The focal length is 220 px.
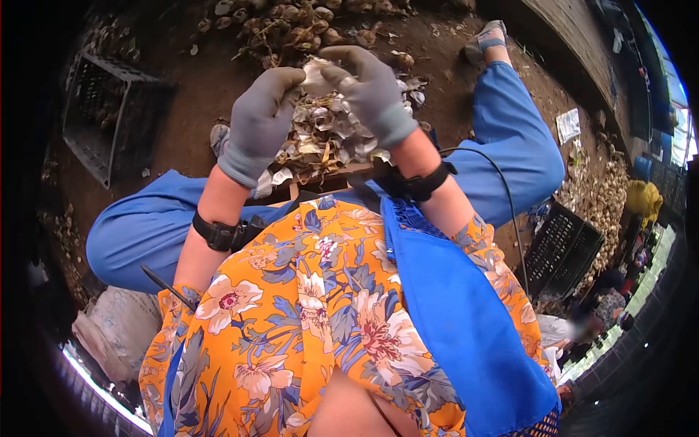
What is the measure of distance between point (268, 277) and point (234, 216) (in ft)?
0.43

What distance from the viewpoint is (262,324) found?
13.6cm

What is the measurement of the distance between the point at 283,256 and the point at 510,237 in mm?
1000

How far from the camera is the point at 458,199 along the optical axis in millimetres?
276

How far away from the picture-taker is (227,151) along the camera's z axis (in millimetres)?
218

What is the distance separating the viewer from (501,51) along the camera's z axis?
0.40 metres

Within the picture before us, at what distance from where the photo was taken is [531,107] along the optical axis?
33.2 centimetres

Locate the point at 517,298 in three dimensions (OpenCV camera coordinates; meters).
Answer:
(0.161, 0.090, 0.179)

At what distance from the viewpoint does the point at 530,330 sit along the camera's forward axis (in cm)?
14.6

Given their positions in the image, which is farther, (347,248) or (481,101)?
(481,101)

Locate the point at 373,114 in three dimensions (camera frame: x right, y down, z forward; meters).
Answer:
(0.012, -0.106, 0.229)

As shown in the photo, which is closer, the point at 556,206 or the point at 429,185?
the point at 429,185

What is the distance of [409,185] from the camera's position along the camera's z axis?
0.28 m

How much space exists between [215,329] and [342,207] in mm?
183

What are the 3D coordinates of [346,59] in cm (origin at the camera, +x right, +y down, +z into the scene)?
(-1.9, -18.3, 22.3)

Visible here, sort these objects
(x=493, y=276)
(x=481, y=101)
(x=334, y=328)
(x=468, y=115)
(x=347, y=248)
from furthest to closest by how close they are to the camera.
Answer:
(x=468, y=115)
(x=481, y=101)
(x=493, y=276)
(x=347, y=248)
(x=334, y=328)

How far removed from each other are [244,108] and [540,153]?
1.503 feet

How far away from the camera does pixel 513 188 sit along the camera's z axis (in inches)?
12.22

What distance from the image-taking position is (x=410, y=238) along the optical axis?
0.18m

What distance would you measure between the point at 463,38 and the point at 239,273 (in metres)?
0.77

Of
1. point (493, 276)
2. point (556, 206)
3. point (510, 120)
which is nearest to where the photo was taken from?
point (493, 276)

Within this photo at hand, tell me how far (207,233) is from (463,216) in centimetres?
32.9
